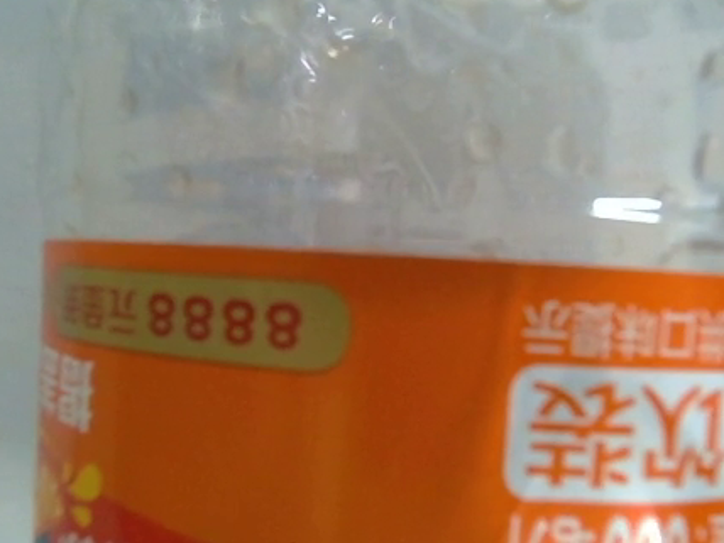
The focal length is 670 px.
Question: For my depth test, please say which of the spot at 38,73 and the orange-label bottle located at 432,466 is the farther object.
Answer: the spot at 38,73

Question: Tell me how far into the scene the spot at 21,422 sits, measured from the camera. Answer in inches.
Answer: 5.5 inches

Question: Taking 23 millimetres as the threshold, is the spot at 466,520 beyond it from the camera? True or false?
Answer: true

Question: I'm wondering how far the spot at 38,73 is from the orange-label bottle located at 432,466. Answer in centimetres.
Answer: 14.0 centimetres

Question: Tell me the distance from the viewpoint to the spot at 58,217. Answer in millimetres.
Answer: 144 millimetres

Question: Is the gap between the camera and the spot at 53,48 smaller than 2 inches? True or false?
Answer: false

